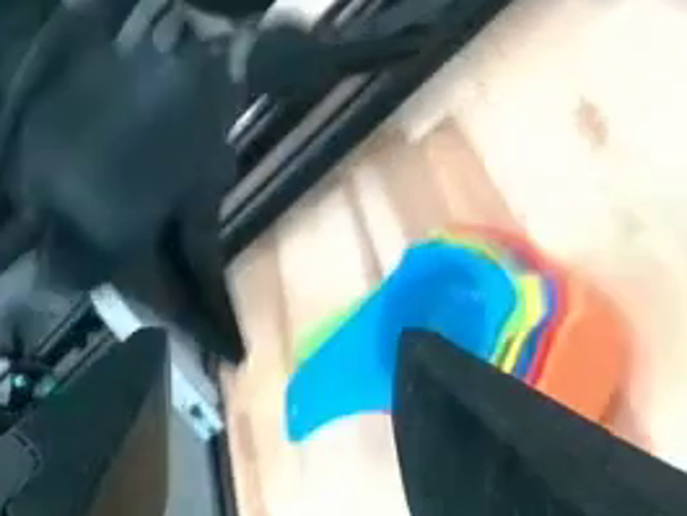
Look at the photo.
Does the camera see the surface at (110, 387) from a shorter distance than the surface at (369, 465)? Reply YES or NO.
YES
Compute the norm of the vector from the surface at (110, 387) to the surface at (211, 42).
17.5 cm
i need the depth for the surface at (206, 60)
23.9 cm
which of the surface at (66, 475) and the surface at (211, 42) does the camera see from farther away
the surface at (211, 42)
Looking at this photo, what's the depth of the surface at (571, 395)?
31.7 cm
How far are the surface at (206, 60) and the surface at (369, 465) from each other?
24.2 cm
